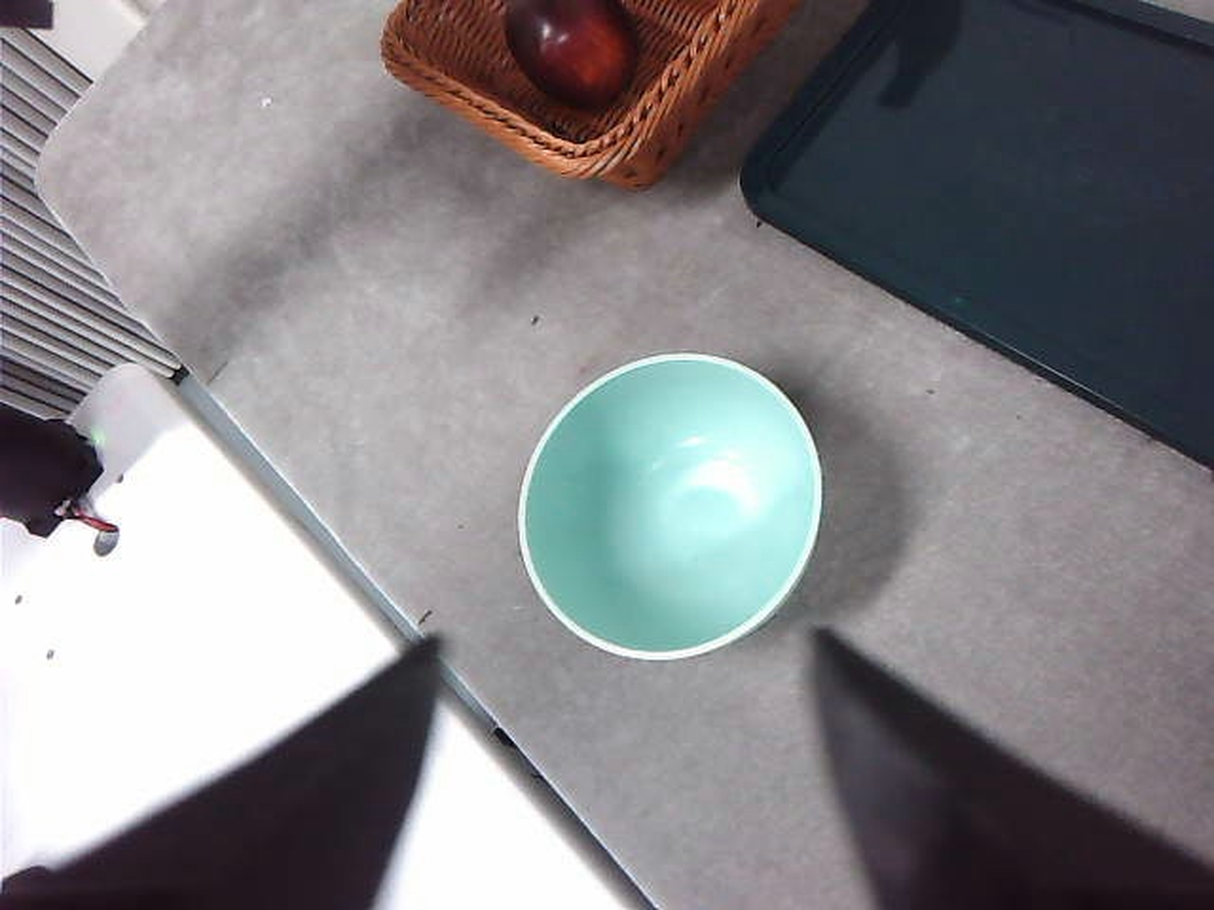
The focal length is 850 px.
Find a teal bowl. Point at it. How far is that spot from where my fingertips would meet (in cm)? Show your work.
Where the fingertips would meet: pixel (628, 657), depth ~ 12.3 cm
Teal bowl: pixel (670, 503), depth ~ 37.4 cm
Forward = object depth - fingertip depth = 37.4 - 12.3 = 25.1 cm
Right of the fingertips ~ 2.0 cm
Down from the fingertips ~ -0.7 cm
Total distance = sqrt(forward**2 + right**2 + down**2) = sqrt(25.1**2 + 2.0**2 + (-0.7)**2) = 25.2 cm
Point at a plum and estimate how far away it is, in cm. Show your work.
Position in the image: (570, 48)
Opposite edges: (515, 56), (638, 56)
Apparent size = 638 - 515 = 123 px
True size ~ 6.3 cm
Distance from the camera = focal length * true size / apparent size = 850 * 6.3 / 123 = 43.5 cm
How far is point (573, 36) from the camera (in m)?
0.423
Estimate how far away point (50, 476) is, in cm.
49.8
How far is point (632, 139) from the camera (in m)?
0.376
